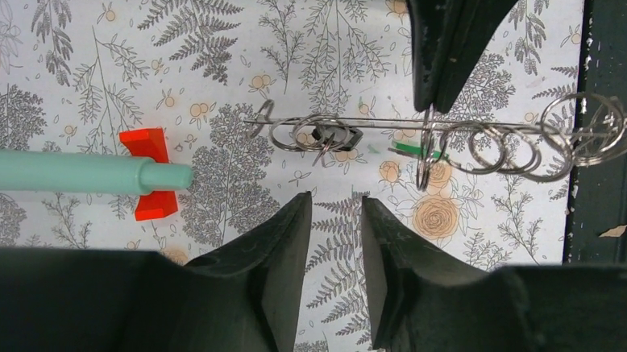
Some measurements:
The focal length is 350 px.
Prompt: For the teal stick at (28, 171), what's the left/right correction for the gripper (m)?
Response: 0.247m to the left.

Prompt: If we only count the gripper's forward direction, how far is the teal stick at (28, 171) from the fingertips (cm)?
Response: Around 9.0cm.

